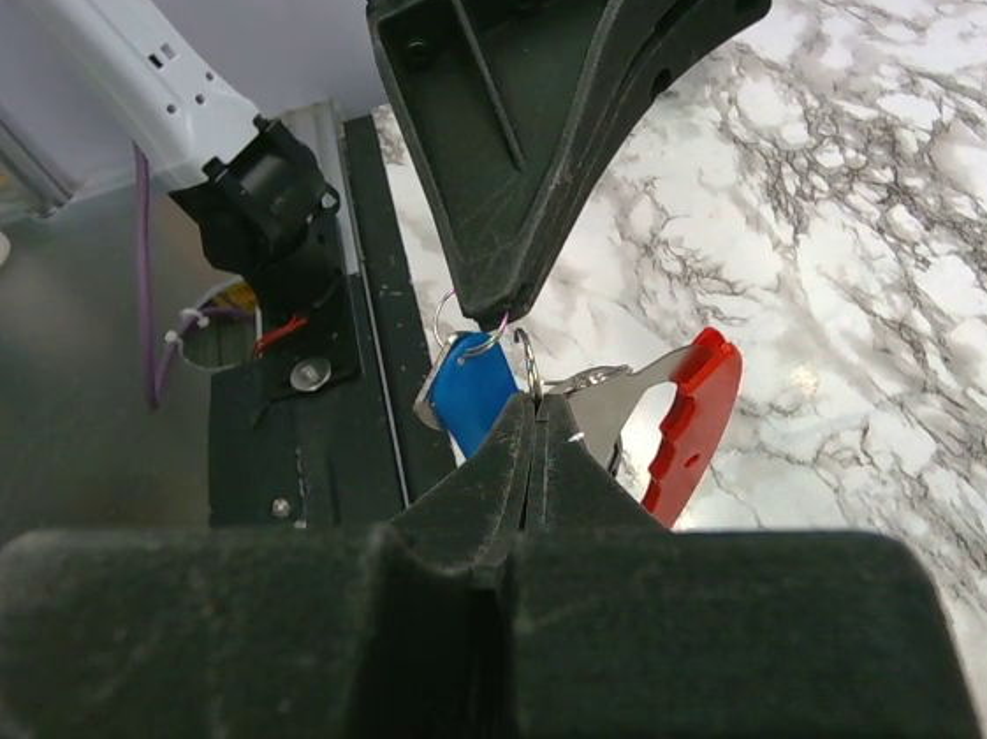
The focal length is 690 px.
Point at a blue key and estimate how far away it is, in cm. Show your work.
Position in the image: (470, 391)
Edges: (445, 427), (499, 345)
Size in the image = √((499 − 445)² + (427 − 345)²) = 98 px
Physical size ≈ 2.4 cm
Distance = focal length × physical size / size in the image = 690 × 2.4 / 98 = 16.9 cm
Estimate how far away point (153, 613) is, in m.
0.032
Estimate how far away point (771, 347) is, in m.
0.465
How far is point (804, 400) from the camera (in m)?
0.437
